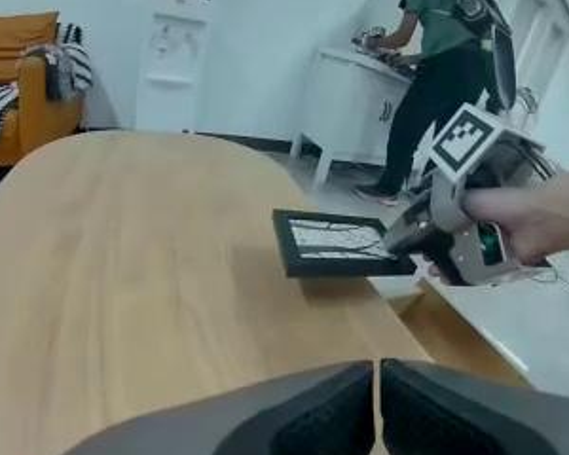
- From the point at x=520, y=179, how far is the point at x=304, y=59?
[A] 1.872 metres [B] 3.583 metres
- A
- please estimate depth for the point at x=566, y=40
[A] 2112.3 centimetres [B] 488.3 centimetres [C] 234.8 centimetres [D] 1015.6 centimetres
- C
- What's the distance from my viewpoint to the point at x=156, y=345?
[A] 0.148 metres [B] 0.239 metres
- B
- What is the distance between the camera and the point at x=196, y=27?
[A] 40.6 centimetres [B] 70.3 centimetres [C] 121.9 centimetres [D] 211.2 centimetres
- C
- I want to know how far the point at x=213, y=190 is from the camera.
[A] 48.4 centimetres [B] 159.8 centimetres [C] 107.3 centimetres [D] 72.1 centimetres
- A
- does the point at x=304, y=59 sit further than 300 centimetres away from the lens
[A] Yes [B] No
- B
